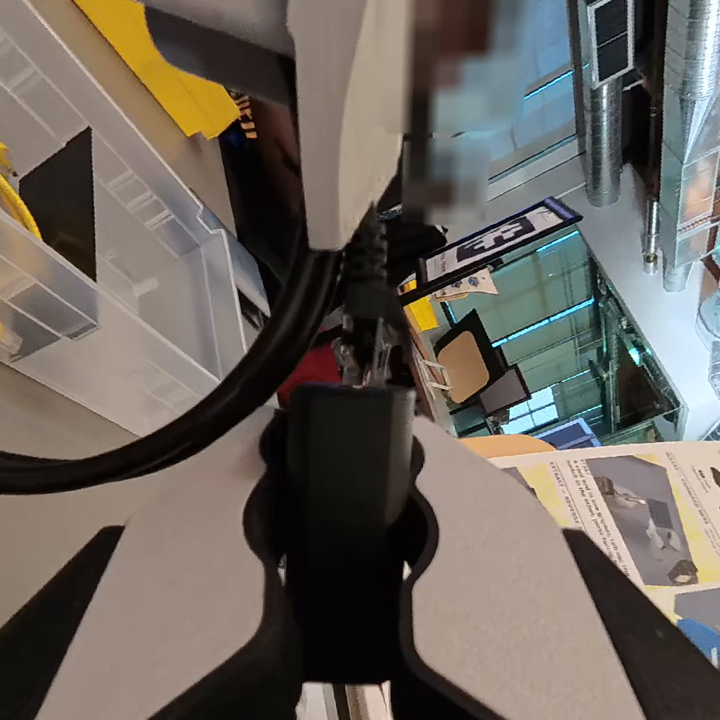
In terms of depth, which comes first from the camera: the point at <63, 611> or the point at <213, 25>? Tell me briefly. The point at <63, 611> is the nearer one.
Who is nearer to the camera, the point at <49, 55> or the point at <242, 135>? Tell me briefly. The point at <49, 55>, I think.
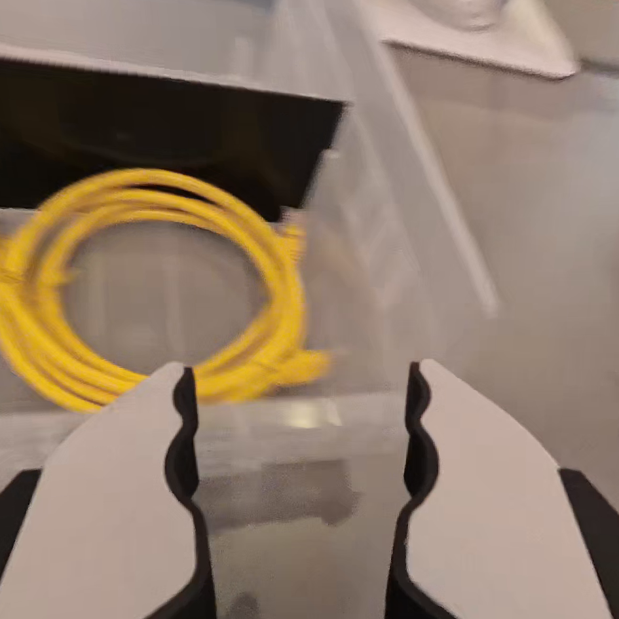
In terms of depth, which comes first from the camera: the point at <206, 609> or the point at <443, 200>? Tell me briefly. The point at <206, 609> is the nearer one.
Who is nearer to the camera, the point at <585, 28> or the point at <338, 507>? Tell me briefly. The point at <338, 507>, I think.
